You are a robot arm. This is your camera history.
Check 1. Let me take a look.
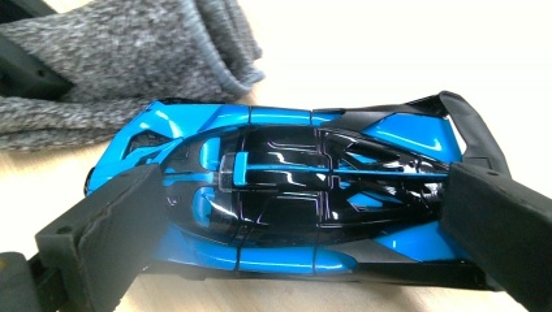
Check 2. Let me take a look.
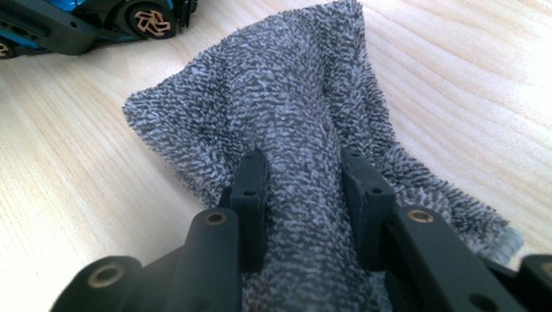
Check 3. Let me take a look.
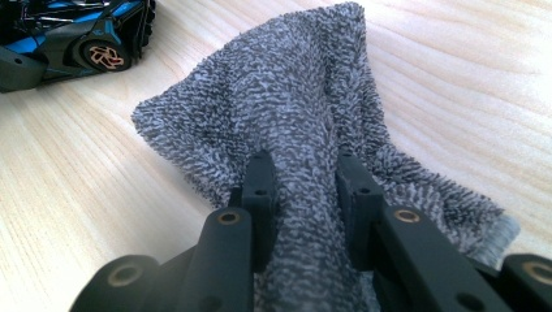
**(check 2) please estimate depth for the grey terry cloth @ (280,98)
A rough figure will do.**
roughly 97 mm

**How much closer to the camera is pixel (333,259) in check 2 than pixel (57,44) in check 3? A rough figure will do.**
73 mm

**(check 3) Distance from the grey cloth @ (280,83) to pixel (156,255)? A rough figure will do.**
roughly 85 mm

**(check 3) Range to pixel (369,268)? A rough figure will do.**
roughly 75 mm

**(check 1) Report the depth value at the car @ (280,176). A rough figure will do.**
roughly 92 mm

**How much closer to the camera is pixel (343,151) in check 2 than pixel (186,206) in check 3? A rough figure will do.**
27 mm

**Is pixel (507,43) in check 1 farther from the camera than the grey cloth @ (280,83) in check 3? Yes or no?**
yes

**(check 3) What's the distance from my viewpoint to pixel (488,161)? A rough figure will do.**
roughly 110 mm

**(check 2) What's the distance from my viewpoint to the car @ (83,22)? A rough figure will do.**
roughly 137 mm

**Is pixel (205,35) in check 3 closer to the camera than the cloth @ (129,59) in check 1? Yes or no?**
no

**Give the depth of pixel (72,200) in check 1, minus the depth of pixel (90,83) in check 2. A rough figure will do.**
-23 mm

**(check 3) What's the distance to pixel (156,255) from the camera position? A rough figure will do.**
roughly 116 mm

